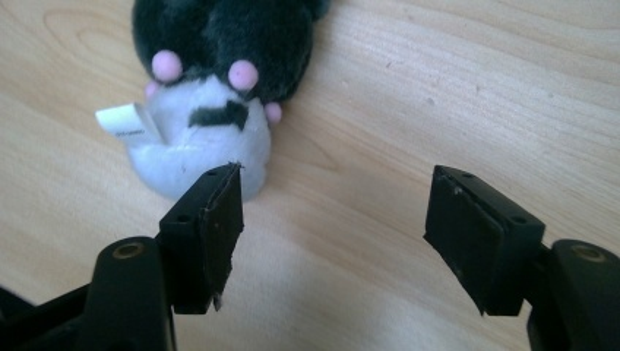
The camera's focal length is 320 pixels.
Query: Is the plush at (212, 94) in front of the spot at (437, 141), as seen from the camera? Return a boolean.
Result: True
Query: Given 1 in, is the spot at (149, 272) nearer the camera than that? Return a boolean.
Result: False
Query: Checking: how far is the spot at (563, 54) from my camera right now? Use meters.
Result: 0.145 m.
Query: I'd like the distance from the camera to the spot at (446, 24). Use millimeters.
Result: 150 mm.
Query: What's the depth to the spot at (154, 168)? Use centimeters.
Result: 10.8 cm.
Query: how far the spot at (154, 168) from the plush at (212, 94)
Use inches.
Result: 1.3 in.
